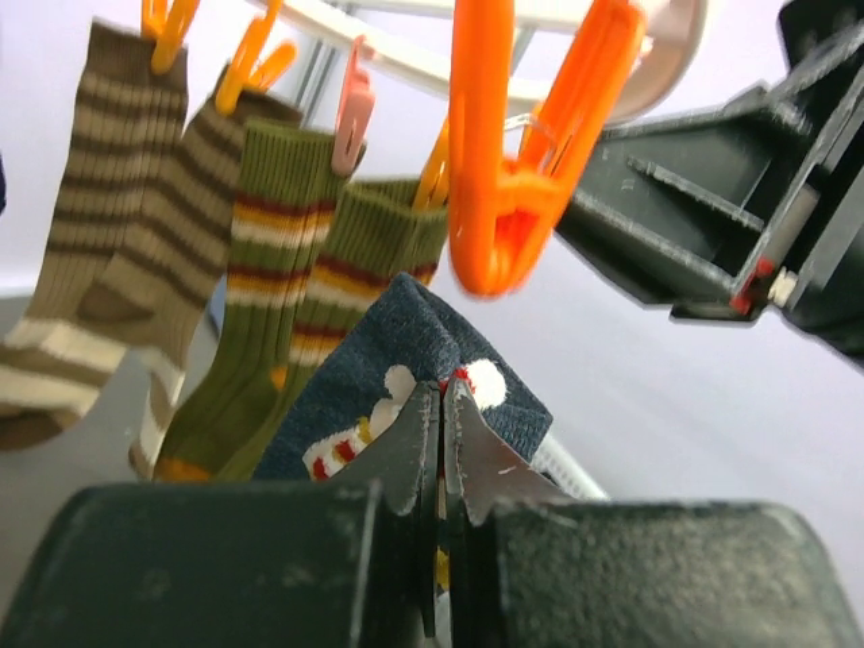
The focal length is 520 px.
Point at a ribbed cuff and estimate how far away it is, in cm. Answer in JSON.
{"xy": [118, 54], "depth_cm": 20.5}
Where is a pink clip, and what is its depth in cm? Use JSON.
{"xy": [358, 97], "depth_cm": 22.8}
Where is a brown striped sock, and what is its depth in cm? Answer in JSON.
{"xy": [145, 114], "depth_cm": 21.9}
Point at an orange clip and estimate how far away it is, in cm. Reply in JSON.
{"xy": [240, 77], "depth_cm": 22.3}
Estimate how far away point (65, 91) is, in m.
0.519
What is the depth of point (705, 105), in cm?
56.0
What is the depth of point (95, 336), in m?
0.275
